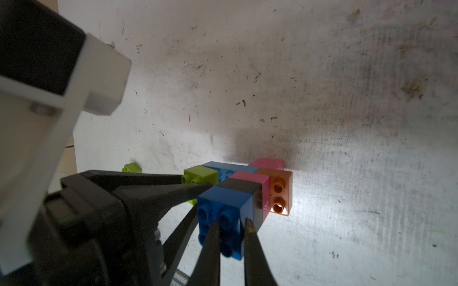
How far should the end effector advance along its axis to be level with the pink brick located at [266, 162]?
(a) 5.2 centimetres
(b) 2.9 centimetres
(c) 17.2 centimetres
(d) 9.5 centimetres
(d)

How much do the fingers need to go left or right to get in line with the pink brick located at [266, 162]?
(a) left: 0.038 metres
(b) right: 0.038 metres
(b)

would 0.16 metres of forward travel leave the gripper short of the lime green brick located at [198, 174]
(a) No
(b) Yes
(a)

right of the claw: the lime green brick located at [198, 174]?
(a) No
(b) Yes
(a)

